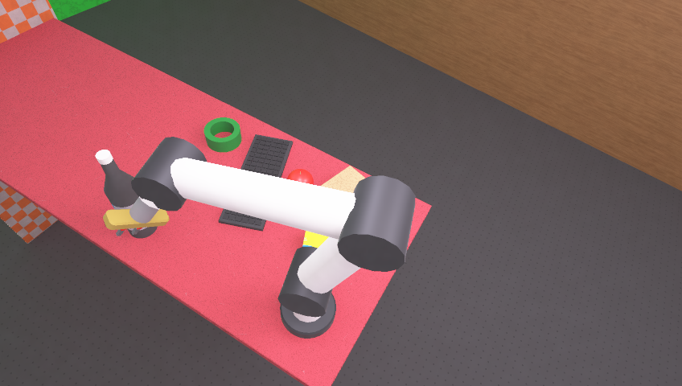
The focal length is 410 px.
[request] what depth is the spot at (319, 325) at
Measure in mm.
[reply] Roughly 991 mm.
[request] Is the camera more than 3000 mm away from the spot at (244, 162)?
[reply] No
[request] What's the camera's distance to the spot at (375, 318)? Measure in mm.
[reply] Close to 2008 mm.
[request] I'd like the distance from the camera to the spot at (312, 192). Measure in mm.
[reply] Estimated at 685 mm.
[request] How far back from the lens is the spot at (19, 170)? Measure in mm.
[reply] Maybe 1230 mm.
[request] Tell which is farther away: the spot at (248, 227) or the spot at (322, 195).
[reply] The spot at (248, 227) is deeper.
